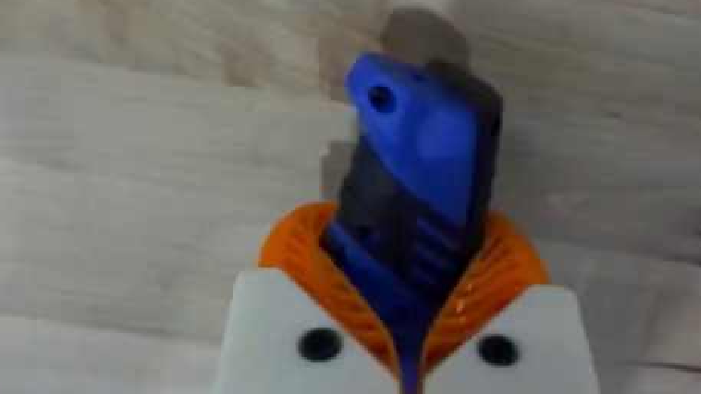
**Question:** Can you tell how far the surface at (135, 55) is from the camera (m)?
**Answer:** 0.202 m

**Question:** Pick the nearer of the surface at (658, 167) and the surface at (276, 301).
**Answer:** The surface at (276, 301)

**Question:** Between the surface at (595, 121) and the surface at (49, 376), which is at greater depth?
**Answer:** The surface at (49, 376)

